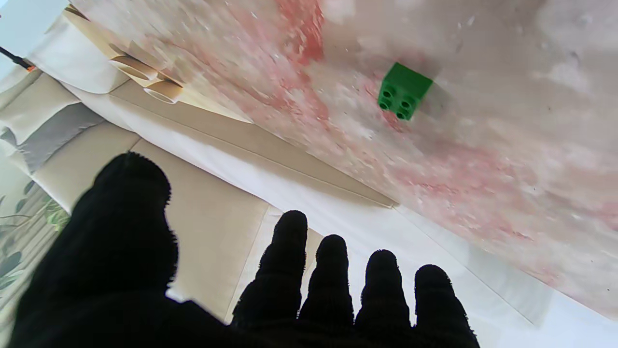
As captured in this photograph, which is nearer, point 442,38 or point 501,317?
point 442,38

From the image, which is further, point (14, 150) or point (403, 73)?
point (14, 150)

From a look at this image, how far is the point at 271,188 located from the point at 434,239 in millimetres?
300

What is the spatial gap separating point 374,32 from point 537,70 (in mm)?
102

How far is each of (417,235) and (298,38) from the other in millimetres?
354

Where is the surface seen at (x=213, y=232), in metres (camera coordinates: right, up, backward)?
(-0.183, -0.100, -0.488)

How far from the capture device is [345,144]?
388 millimetres

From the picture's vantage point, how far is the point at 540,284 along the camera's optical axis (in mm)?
374

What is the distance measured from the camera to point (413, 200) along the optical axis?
0.41 m

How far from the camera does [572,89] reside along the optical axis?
0.14m

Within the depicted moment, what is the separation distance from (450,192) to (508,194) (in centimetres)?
7.0

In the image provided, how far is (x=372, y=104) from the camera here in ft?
0.87

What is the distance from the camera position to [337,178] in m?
0.50

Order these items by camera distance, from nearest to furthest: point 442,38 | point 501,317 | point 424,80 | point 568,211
point 442,38, point 424,80, point 568,211, point 501,317

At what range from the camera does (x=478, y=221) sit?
34.0 cm

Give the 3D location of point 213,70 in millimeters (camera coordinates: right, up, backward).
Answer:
(-167, 182, -445)

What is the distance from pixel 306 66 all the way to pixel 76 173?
59.6 cm

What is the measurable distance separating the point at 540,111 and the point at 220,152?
0.51 m

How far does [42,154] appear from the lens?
60.3cm

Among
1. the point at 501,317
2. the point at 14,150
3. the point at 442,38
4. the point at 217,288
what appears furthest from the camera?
the point at 14,150

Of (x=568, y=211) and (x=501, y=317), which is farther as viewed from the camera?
(x=501, y=317)

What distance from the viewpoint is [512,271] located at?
0.39m

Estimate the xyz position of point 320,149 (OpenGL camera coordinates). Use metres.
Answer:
(0.014, 0.050, -0.464)
